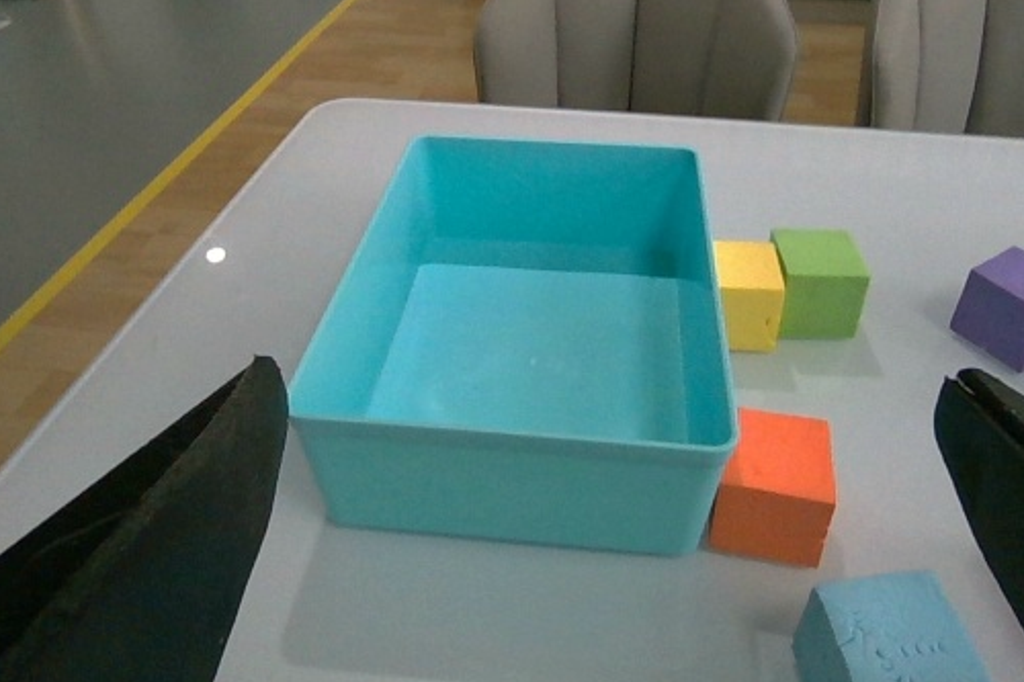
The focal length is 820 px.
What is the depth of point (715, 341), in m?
0.479
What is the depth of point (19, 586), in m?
0.064
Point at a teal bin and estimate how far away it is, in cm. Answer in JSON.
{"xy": [513, 373], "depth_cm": 58.8}
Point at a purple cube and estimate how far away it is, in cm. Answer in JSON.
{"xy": [1016, 310], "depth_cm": 57.4}
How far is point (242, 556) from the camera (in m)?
0.089
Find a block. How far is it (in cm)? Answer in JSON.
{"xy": [881, 637], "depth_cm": 36.3}
